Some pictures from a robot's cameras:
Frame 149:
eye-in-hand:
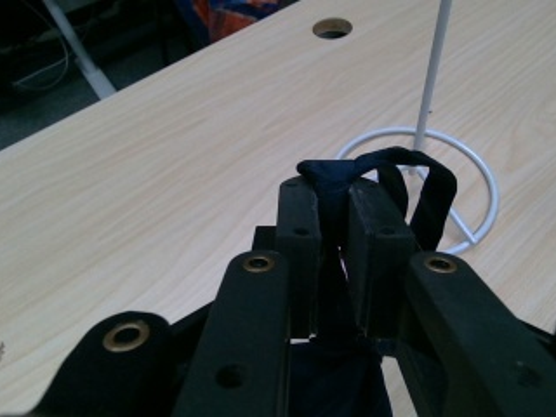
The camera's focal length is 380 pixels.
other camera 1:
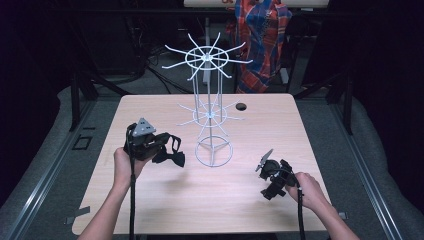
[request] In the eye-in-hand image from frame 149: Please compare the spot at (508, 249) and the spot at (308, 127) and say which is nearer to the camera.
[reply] The spot at (508, 249).
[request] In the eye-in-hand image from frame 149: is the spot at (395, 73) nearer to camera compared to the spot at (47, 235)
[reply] Nope.
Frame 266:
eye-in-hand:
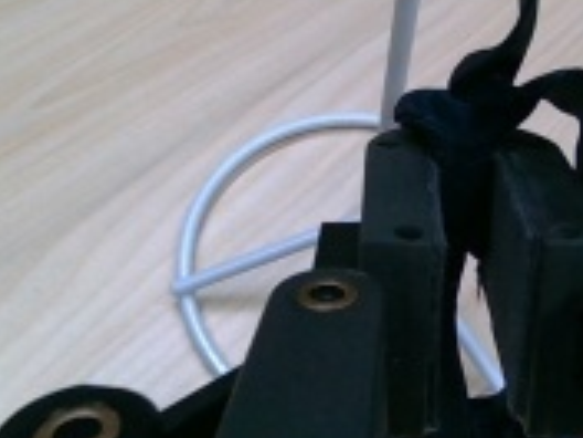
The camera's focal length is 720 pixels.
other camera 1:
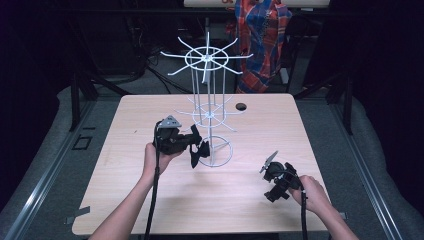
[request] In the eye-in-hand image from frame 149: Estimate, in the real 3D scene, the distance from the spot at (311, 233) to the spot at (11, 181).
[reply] 386 millimeters.
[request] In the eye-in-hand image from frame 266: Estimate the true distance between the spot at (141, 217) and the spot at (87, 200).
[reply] 21 millimeters.
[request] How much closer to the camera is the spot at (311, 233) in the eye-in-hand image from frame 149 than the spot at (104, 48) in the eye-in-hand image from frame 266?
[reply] 242 millimeters.
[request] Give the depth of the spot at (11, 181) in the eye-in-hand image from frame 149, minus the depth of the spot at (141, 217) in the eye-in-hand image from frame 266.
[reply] 93 millimeters.
